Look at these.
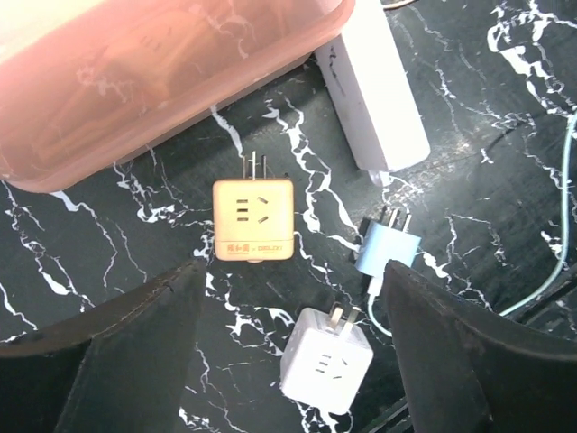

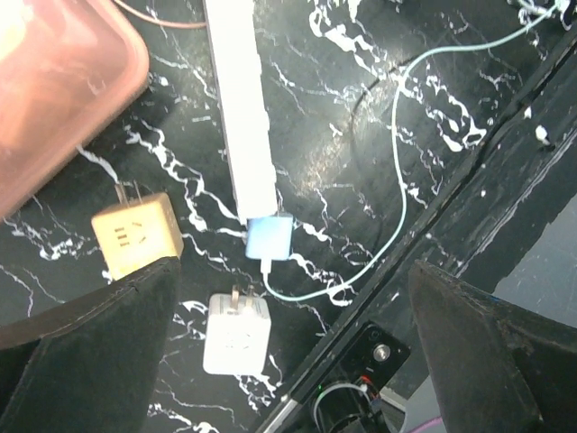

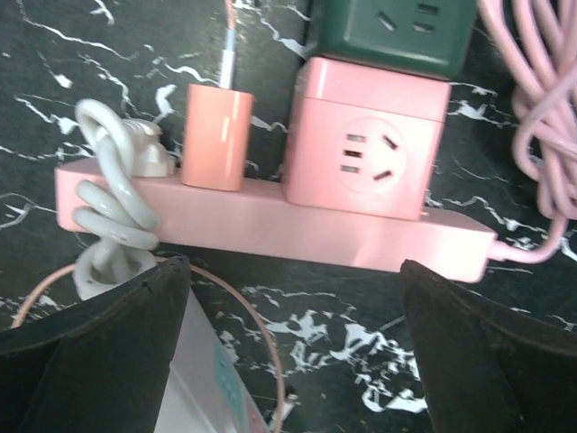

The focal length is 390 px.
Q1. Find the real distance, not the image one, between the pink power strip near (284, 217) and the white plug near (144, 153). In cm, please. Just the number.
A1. 6.5

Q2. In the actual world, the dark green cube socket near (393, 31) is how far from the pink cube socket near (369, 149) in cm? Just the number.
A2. 4.4

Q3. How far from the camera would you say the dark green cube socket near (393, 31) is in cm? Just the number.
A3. 13.9

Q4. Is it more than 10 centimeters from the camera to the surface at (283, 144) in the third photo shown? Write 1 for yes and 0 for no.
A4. 1

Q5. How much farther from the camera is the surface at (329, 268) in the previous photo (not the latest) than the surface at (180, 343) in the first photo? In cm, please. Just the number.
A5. 29.2

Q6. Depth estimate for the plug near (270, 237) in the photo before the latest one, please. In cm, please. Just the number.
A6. 36.8

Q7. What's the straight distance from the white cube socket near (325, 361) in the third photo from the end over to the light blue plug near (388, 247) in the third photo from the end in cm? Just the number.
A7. 10.1

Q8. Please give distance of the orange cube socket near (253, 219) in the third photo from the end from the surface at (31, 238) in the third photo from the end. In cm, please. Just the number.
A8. 20.1

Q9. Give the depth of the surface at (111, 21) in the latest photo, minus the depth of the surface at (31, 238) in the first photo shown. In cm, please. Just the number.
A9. -14.3

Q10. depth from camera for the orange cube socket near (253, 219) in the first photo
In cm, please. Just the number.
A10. 27.5

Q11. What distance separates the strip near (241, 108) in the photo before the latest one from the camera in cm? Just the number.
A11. 28.7

